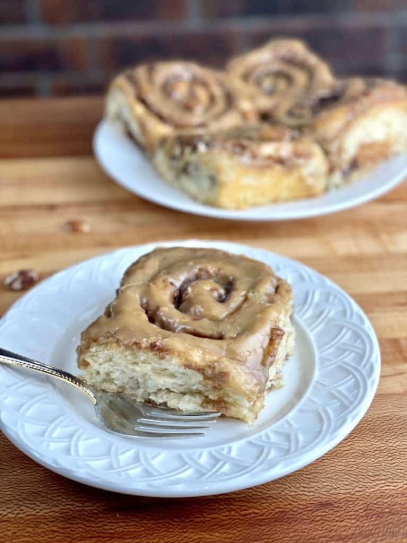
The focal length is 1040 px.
Operator: Would the glazed cinnamon roll near (194,333) go between two walls 4 centimetres apart?
Robot: Nope.
Operator: Could you tell me the width of the fork tine near (174,423)?
Robot: 0.3 centimetres.
Operator: distance from the glazed cinnamon roll near (194,333) to the fork tine near (174,423)?
Robot: 4.5 centimetres.
